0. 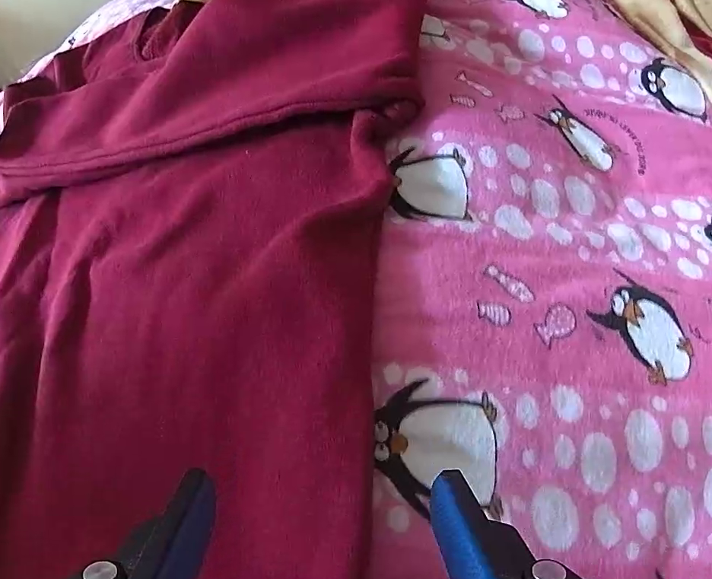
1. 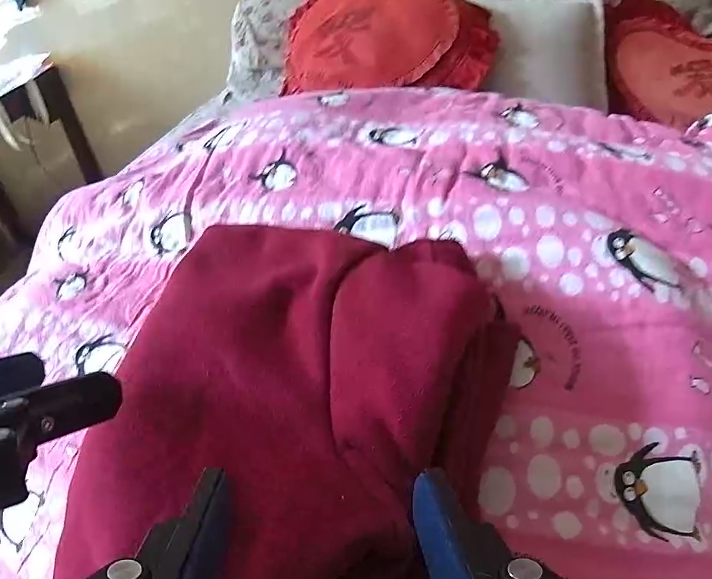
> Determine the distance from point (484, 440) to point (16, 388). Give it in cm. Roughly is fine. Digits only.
22
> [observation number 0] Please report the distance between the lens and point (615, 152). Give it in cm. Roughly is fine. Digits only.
25
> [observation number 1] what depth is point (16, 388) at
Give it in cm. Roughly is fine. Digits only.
17
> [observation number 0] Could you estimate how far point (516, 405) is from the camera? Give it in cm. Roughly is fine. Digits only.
16
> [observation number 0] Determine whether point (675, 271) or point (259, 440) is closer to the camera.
point (259, 440)
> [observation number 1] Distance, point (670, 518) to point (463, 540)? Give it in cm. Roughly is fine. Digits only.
16
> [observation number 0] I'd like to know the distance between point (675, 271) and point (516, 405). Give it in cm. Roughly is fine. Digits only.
12
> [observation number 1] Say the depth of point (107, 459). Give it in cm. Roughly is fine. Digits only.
18
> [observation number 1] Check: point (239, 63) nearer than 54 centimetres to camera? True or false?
false
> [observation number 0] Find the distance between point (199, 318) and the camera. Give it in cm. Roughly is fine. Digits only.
19
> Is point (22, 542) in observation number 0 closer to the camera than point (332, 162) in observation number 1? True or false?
true
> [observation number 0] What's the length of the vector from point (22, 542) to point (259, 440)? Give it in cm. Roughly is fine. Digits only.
13
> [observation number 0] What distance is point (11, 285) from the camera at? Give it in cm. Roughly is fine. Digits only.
24
